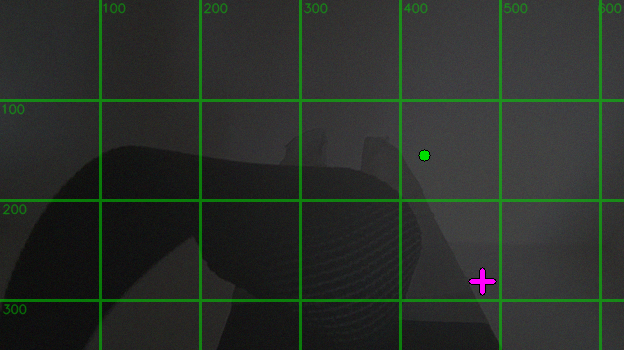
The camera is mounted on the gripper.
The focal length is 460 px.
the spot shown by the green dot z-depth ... 53.7 centimetres
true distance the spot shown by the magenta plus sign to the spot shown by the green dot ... 17.1 centimetres
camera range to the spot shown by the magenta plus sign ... 56.7 centimetres
